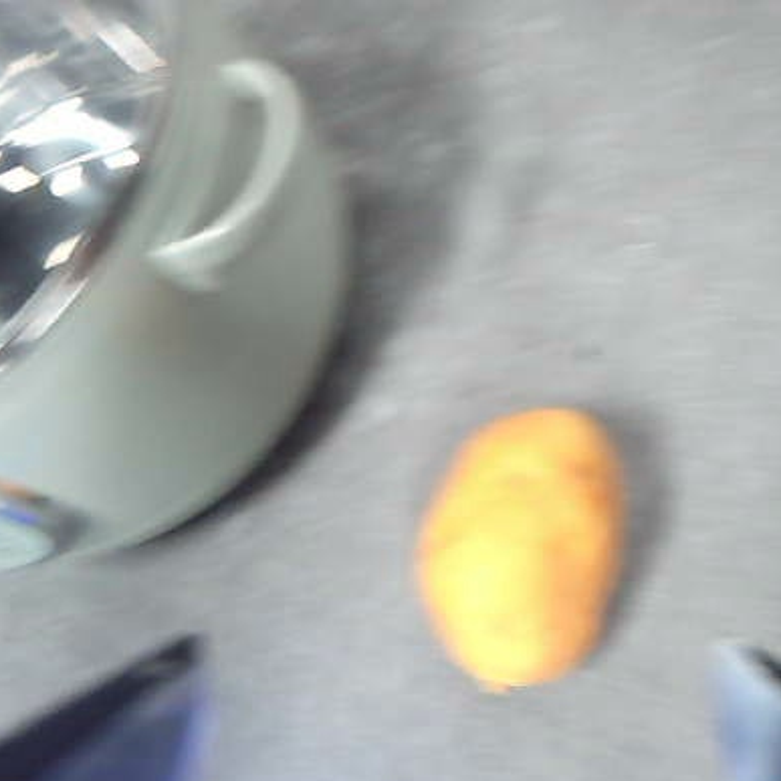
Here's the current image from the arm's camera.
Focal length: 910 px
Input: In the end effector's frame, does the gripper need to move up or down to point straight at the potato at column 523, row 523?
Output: down
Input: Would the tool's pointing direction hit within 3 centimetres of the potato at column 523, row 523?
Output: No
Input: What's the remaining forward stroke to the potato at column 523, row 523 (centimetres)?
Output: 14.6
